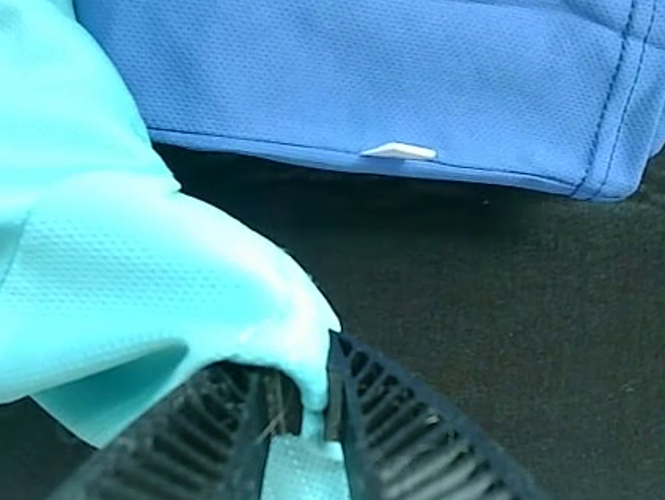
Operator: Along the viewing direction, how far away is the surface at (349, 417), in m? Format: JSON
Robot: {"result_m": 0.107}
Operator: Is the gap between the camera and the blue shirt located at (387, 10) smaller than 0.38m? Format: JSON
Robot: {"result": true}
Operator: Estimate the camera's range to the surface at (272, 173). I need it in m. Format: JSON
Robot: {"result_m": 0.253}
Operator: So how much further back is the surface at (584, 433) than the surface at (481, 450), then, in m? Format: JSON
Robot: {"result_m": 0.186}
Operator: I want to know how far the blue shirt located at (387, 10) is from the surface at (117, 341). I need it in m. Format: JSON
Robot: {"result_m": 0.121}
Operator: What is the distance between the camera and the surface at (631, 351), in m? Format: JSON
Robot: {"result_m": 0.283}
